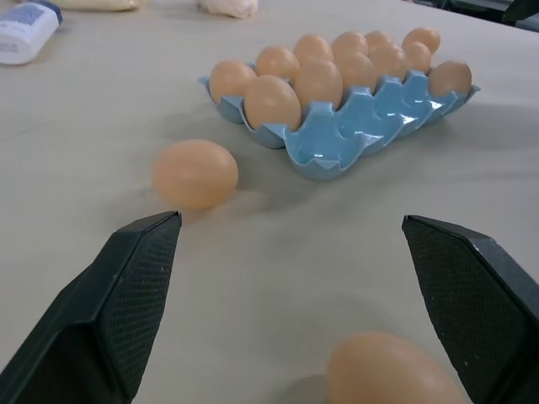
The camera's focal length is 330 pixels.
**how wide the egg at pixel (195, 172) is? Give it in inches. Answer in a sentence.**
The real-world width of the egg at pixel (195, 172) is close to 1.9 inches.

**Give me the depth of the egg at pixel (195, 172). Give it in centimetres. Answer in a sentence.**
The egg at pixel (195, 172) sits 17.7 centimetres from the camera.

